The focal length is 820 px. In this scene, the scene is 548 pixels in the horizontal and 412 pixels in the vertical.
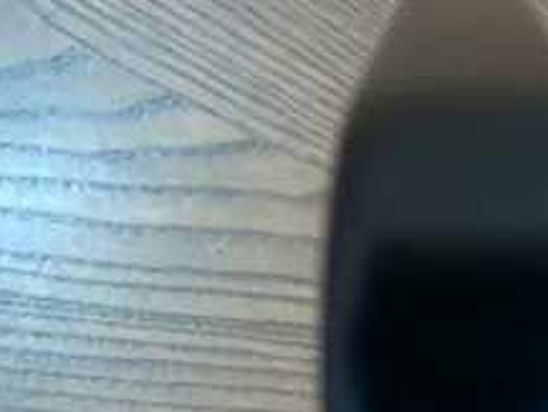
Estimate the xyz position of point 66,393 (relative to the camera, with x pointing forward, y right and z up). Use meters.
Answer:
(0.264, -0.060, -0.057)

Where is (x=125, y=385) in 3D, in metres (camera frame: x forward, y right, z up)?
(0.273, -0.045, -0.057)

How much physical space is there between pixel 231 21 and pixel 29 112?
7.3cm

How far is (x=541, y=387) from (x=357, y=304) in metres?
0.012

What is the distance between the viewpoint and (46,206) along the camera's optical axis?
0.260m

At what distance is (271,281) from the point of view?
0.303m

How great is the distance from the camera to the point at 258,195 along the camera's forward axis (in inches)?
11.80

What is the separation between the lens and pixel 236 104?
0.965 ft

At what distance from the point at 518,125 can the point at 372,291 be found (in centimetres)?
1.5

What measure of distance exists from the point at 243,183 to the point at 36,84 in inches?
2.83

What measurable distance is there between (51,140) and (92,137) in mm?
12

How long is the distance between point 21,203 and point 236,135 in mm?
73

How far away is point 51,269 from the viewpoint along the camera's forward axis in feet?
0.857

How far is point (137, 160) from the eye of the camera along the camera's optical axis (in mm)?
275

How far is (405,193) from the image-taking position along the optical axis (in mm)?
50

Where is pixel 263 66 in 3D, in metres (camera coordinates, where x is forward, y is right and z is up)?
(0.301, -0.002, 0.048)

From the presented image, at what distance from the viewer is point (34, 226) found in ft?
0.847

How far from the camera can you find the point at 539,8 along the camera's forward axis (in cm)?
38.5
